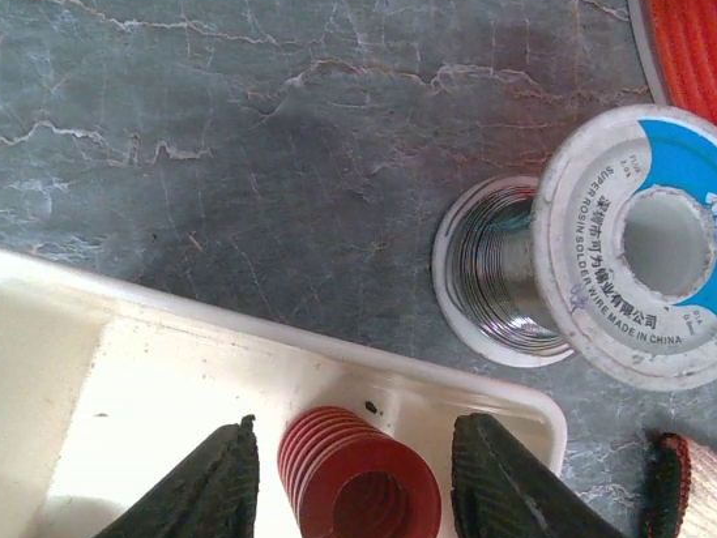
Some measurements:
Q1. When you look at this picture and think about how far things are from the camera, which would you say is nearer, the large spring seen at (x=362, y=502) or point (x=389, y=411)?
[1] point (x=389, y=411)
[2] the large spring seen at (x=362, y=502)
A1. 2

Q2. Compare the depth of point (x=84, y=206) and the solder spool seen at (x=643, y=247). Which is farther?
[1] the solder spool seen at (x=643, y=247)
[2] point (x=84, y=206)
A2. 2

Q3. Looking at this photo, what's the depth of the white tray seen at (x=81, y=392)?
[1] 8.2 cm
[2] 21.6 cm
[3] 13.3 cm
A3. 3

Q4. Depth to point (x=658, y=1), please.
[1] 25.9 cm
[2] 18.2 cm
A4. 2

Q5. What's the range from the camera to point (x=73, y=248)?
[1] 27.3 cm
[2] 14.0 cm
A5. 2

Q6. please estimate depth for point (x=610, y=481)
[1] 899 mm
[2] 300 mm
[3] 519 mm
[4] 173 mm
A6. 4

